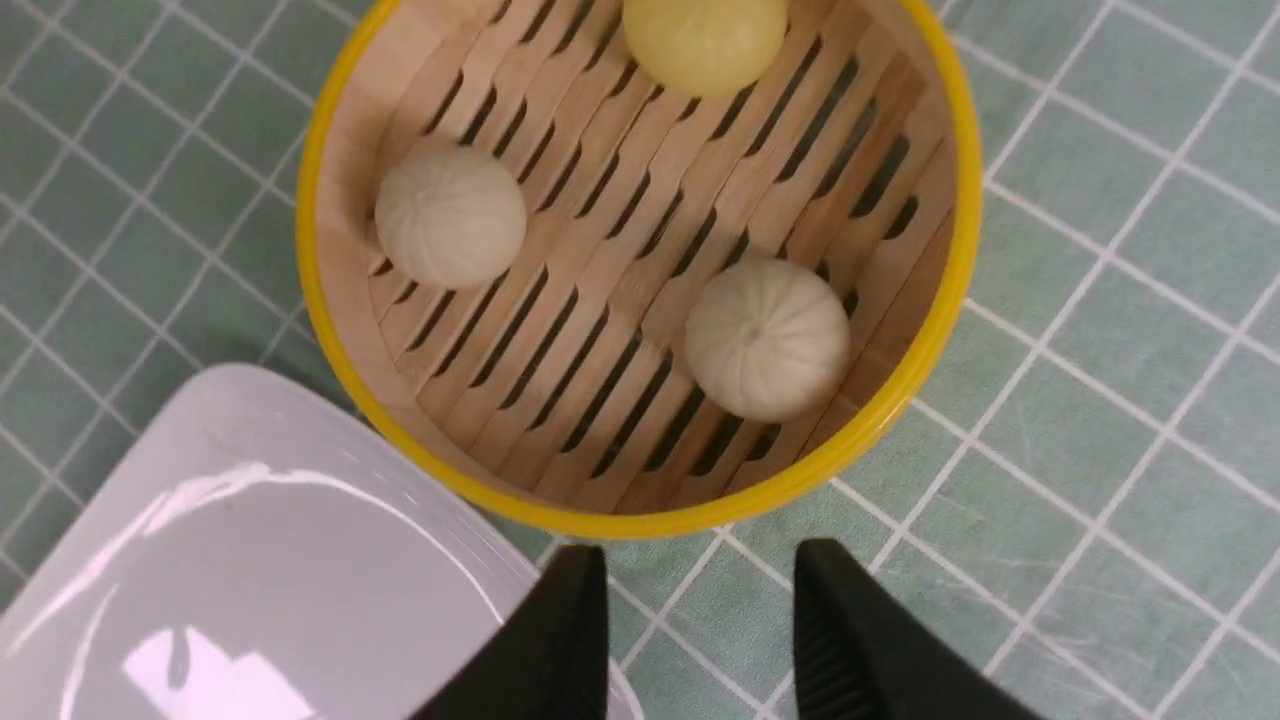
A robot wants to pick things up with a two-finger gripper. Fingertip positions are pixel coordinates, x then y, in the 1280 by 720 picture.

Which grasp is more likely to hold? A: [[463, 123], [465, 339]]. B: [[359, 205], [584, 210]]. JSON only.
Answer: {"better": "A", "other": "blocked"}

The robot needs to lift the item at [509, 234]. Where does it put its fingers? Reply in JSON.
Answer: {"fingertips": [[406, 309], [526, 147]]}

